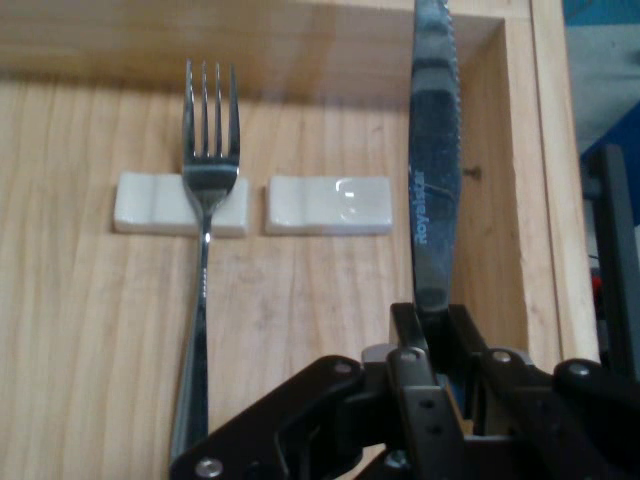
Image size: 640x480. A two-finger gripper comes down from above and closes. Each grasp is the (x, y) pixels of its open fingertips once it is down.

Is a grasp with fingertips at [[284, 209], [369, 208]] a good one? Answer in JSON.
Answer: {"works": false, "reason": "too_narrow"}

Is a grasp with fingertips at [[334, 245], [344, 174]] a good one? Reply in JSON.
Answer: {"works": true}

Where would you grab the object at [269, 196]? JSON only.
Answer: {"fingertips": [[326, 169], [328, 250]]}

